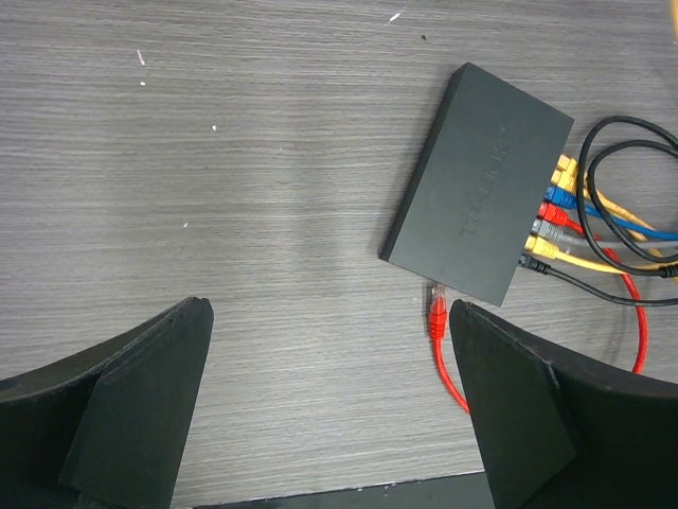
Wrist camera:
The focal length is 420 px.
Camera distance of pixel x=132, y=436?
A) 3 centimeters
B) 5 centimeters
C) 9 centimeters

C

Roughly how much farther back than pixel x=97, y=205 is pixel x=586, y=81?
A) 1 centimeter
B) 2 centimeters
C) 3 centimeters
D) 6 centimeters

D

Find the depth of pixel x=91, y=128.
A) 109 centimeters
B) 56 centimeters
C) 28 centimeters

C

